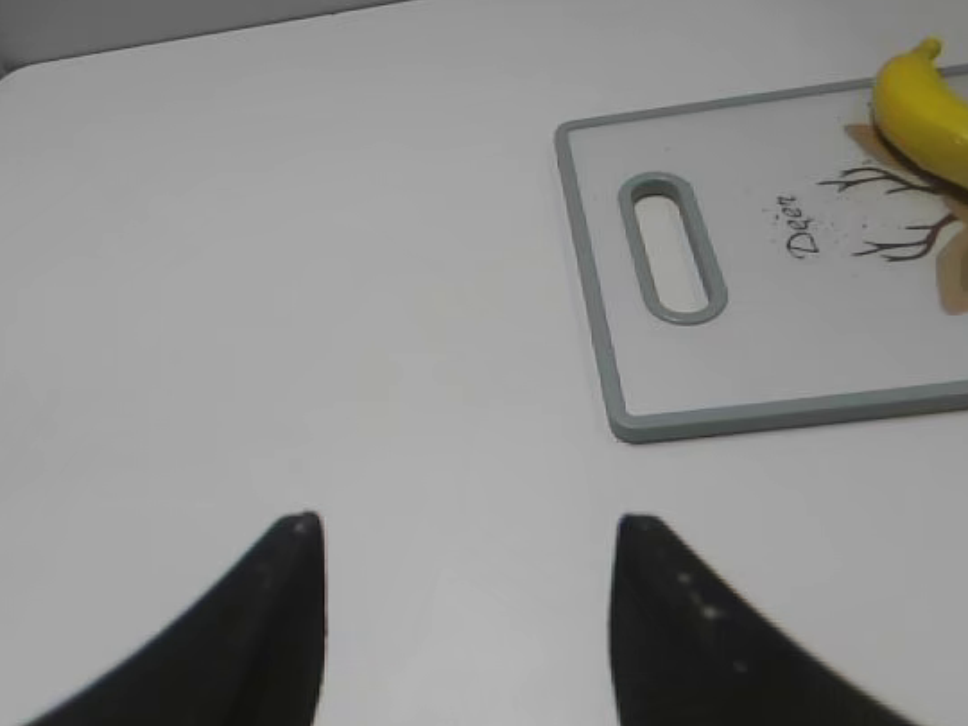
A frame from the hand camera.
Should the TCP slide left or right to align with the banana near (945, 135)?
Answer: The banana near (945, 135)? right.
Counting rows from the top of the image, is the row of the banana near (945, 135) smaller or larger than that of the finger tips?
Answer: The row number is smaller for the banana near (945, 135).
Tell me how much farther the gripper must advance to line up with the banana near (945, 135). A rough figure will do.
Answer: I'd say 34 cm.
